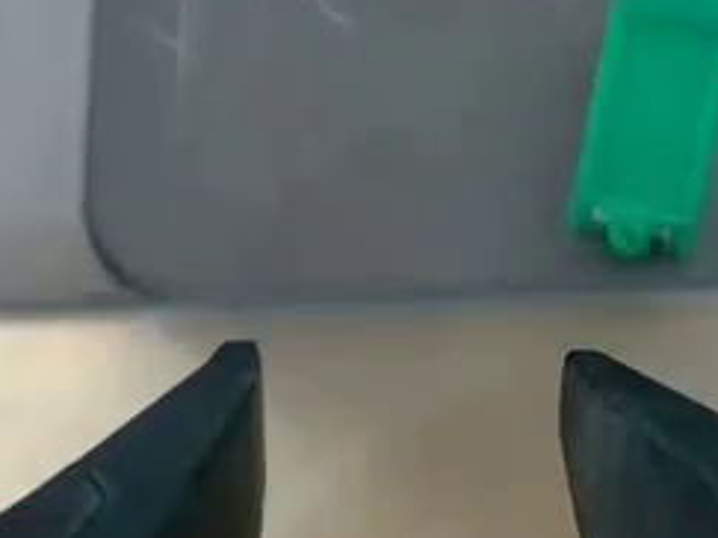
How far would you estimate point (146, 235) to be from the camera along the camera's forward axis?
0.561 feet

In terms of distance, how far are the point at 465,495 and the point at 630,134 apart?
0.06 m

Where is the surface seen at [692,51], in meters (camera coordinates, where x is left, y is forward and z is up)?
(-0.047, 0.135, 0.031)

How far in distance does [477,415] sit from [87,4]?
0.356 ft

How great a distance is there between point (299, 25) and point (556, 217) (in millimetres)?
59

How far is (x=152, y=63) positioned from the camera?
178 millimetres

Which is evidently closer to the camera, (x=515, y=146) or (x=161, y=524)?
(x=161, y=524)

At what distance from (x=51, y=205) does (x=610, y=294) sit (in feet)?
0.33

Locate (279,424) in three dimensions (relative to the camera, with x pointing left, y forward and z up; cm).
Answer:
(1.3, 15.8, -2.5)

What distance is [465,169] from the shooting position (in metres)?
0.16

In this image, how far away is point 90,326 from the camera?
0.557 ft

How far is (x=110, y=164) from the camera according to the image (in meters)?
0.18

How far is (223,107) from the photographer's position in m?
0.17

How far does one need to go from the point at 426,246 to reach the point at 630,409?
7.2 cm

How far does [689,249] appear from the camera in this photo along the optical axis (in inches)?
5.61

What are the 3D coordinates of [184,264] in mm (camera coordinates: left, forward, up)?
(31, 168, 1)

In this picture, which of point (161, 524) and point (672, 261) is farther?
point (672, 261)

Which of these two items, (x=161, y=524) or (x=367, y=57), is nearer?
(x=161, y=524)

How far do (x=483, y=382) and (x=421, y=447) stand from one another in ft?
0.05

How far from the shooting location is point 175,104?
0.574ft

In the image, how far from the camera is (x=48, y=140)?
0.589 feet
